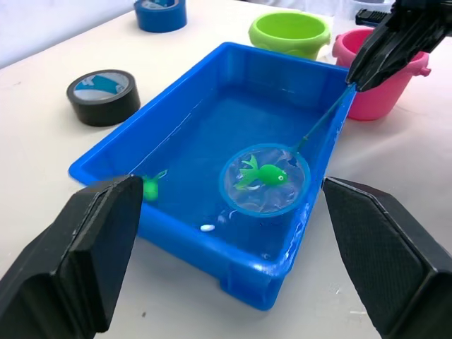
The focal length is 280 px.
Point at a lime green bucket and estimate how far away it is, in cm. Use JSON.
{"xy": [294, 33], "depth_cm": 44.4}
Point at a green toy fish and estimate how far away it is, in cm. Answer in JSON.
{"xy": [151, 183], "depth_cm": 27.4}
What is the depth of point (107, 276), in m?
0.065
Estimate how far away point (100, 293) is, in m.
0.061
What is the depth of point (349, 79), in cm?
22.8
